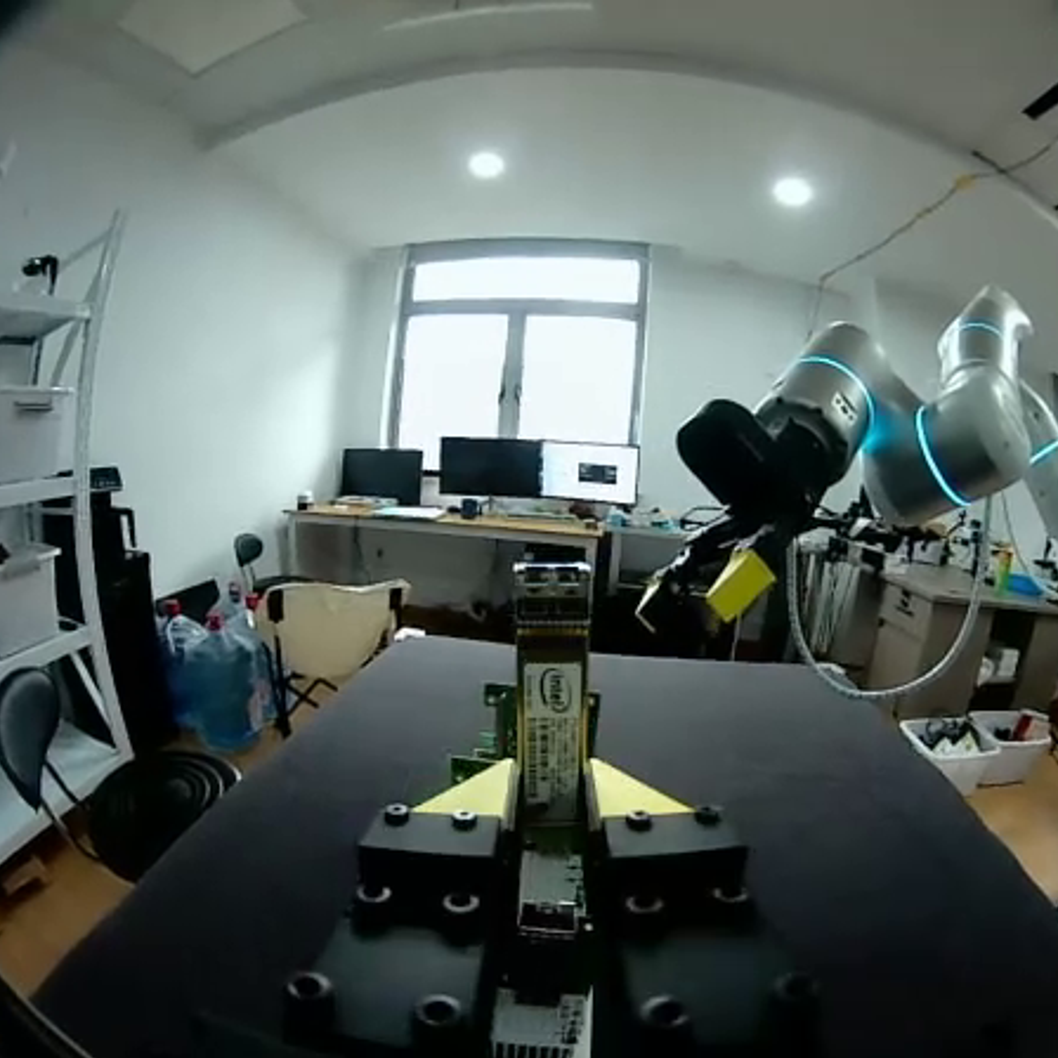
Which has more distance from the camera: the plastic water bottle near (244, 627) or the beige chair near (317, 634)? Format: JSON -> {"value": "plastic water bottle"}
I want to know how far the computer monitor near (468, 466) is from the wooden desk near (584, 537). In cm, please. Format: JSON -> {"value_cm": 97.7}
